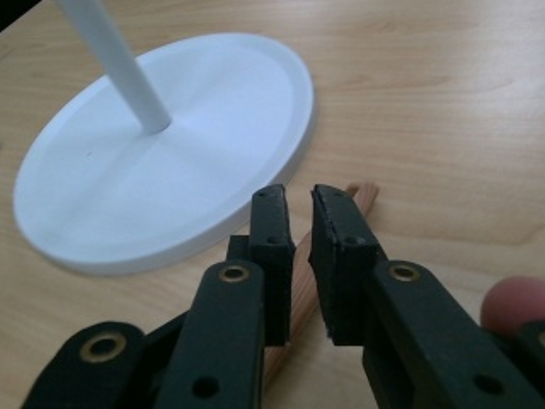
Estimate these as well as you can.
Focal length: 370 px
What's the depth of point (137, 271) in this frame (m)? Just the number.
0.19

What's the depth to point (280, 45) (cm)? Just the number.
26

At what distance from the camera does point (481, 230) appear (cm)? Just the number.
16

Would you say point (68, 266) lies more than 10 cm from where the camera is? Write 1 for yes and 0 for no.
1

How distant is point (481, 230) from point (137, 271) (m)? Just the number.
0.16

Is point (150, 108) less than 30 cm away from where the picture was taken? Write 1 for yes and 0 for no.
1

